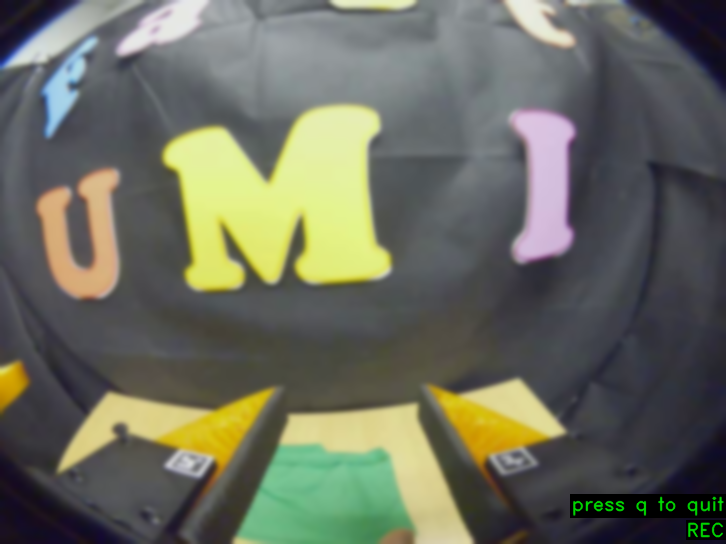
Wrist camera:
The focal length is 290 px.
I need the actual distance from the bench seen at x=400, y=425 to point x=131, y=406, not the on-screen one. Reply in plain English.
About 68 cm, straight-line.
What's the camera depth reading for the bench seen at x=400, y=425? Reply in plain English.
It's 52 cm away.
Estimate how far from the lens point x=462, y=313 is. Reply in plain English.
That's 50 cm.
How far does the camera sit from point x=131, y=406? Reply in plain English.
It's 48 cm away.
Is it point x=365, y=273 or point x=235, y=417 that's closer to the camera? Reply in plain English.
Closer: point x=235, y=417
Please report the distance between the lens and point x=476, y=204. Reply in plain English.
Its depth is about 43 cm.
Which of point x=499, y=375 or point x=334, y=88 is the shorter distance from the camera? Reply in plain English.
Looks like point x=334, y=88.
